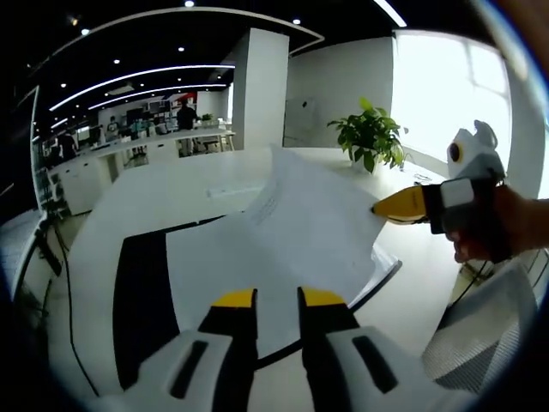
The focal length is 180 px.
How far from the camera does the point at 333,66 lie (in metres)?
2.397

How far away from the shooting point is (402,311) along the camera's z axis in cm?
19.0

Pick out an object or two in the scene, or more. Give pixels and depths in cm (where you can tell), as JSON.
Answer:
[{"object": "raised page", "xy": [317, 223]}, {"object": "potted plant", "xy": [371, 138], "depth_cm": 69.8}]

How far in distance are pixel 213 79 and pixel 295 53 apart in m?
3.753

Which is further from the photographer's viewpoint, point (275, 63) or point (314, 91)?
point (314, 91)

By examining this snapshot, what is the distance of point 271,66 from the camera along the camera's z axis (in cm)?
231.0

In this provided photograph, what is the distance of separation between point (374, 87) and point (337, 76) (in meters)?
0.773

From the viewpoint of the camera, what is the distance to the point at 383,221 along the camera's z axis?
150 mm

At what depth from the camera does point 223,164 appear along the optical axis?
79.9cm

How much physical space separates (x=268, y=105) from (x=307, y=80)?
3.873 feet

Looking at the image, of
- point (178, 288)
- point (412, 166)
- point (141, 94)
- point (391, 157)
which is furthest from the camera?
point (141, 94)

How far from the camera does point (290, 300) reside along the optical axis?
0.709ft

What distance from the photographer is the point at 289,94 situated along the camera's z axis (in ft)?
11.301

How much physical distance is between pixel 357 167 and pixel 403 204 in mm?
775

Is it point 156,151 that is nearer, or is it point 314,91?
point 156,151

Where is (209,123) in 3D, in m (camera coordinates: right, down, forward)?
(-1.717, -2.121, 4.075)

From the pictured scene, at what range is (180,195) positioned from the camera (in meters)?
0.496

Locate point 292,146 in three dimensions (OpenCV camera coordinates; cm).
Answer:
(34.3, -125.6, 367.1)
